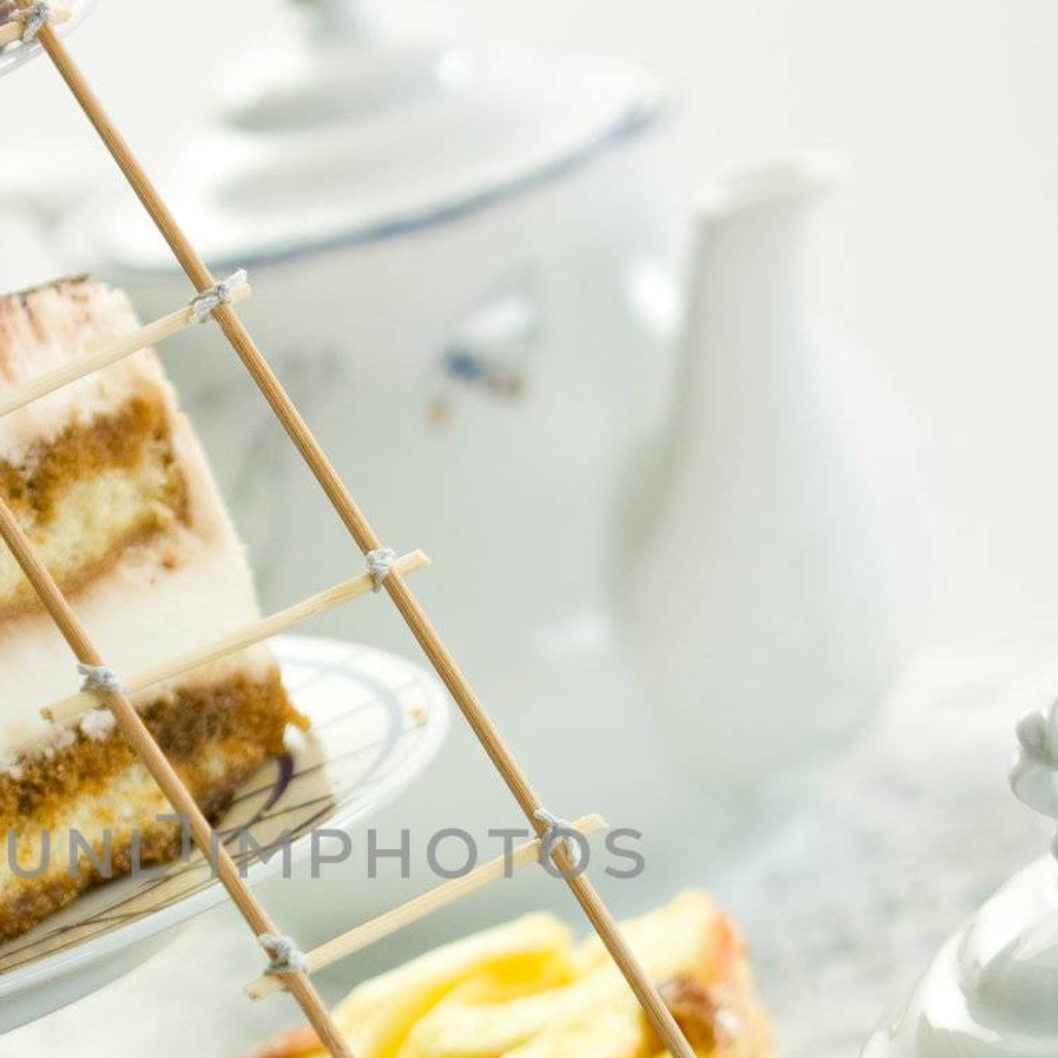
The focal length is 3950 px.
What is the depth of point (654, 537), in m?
0.789
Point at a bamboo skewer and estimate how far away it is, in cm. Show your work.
Pixel: (234, 642)
Opposite edges: (47, 717), (423, 558)
Apparent size = √((423 − 47)² + (717 − 558)²) = 408 px
True size ≈ 5.1 cm
Depth = focal length × true size ÷ apparent size = 3950 × 5.1 ÷ 408 = 49.4 cm
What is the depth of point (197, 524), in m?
0.580
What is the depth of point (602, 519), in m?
0.789
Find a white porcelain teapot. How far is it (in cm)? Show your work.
Pixel: (397, 281)
Opposite edges: (231, 75), (596, 599)
Apparent size = √((596 − 231)² + (599 − 75)²) = 639 px
True size ≈ 12.6 cm
Depth = focal length × true size ÷ apparent size = 3950 × 12.6 ÷ 639 = 77.9 cm
